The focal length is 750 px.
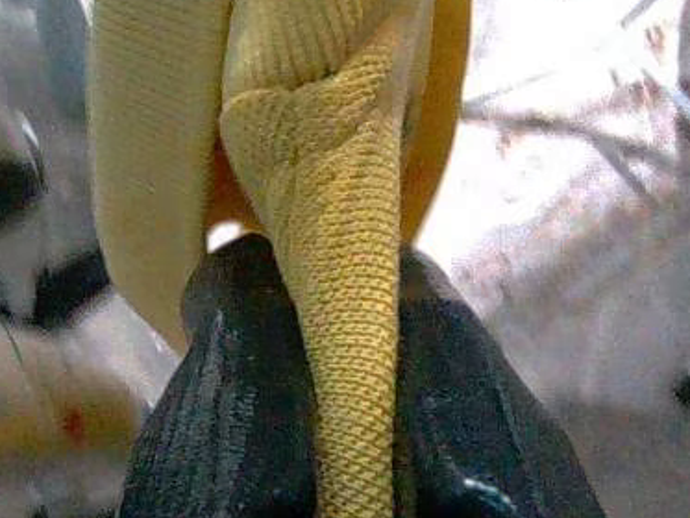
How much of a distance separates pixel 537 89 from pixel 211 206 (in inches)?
40.80

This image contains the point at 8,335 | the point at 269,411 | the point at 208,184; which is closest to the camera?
the point at 269,411

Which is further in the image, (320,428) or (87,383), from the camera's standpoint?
(87,383)

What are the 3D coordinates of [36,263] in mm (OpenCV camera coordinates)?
(-303, 5, 706)

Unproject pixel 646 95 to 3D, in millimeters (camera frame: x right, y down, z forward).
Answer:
(414, -226, 1074)

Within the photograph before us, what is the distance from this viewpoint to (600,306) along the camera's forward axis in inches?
37.46

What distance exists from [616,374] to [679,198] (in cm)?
26.0

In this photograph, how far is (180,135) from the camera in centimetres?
8.1

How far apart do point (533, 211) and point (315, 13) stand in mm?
951

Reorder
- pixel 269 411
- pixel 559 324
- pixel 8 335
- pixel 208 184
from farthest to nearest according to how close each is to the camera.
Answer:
pixel 559 324 → pixel 8 335 → pixel 208 184 → pixel 269 411

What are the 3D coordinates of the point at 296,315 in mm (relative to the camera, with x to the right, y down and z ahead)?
(-5, 5, 69)

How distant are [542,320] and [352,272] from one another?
90.4 cm

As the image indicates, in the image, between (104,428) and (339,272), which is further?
(104,428)

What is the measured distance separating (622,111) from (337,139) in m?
1.076

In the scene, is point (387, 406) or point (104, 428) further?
point (104, 428)

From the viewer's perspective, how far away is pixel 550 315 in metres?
0.940

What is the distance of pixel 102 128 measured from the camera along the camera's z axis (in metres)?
0.088

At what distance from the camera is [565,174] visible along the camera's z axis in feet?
3.325

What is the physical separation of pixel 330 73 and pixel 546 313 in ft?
2.976

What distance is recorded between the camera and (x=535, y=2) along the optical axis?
111.8 centimetres

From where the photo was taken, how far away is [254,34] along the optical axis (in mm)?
71

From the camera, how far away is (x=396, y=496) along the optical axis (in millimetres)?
61

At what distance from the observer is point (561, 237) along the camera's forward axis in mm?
979
